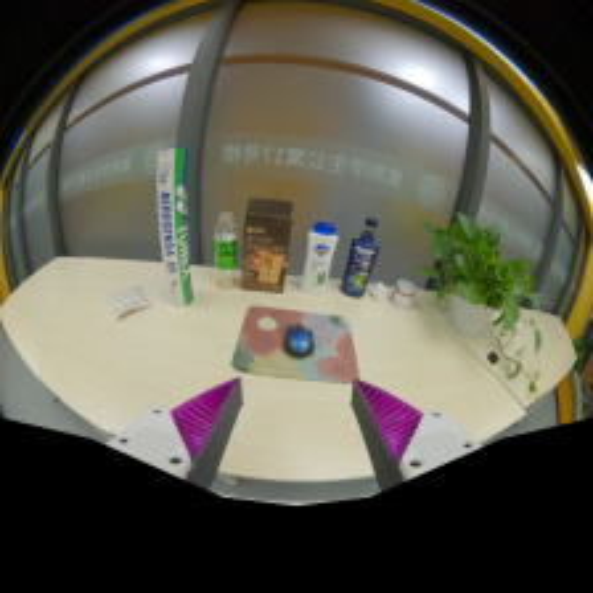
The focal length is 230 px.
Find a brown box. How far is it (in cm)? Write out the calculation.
Location: (268, 223)
Edge pixels: (245, 243), (287, 247)
Size in pixels = sqrt((287 - 245)^2 + (247 - 243)^2) = 42 px
Real size: about 10.7 cm
Distance = focal length * real size / size in pixels = 230 * 10.7 / 42 = 58.6 cm
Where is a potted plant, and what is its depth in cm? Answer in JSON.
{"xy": [472, 268], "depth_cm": 50.1}
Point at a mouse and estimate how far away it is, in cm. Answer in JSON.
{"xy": [300, 342], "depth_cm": 46.1}
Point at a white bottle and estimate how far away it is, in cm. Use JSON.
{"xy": [321, 242], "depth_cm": 58.1}
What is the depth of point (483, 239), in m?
0.470
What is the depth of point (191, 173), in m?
0.604
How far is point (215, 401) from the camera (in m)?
0.123
